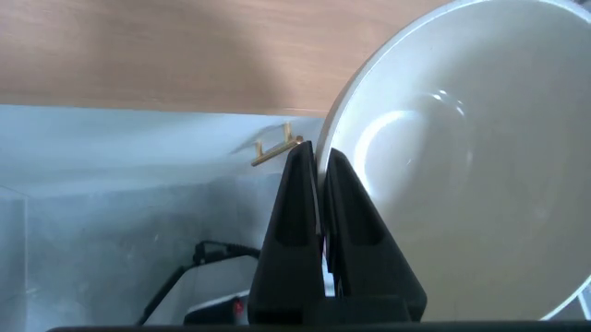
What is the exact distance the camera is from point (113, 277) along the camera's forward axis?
0.785 meters

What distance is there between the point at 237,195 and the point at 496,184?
0.865 m

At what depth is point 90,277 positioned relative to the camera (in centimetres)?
75.7

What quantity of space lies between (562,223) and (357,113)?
12.9cm

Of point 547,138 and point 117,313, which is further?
point 117,313

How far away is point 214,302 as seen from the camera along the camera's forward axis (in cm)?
68.5

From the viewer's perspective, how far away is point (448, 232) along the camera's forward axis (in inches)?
7.19

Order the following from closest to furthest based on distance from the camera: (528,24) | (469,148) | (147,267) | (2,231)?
1. (528,24)
2. (469,148)
3. (2,231)
4. (147,267)

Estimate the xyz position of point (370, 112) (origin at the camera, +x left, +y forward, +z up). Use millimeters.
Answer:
(-41, 161, 32)

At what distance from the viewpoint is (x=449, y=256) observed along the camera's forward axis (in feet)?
0.581

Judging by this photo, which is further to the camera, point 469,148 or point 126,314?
point 126,314

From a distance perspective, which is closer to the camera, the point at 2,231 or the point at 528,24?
the point at 528,24

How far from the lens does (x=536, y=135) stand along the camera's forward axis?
16.5 centimetres

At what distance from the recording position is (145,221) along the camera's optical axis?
2.741ft

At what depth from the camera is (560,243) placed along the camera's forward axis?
0.524ft

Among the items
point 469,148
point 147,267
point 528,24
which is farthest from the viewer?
point 147,267

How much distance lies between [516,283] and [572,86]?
107 millimetres

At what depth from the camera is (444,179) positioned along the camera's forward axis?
18.4 cm

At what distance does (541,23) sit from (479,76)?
0.115ft

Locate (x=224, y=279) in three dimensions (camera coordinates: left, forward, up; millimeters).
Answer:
(169, 728, -266)

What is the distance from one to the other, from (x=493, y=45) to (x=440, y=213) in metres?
0.097

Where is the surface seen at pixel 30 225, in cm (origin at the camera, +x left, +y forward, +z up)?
(62.9, 70.3, -13.0)

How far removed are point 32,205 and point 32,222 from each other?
4.2cm
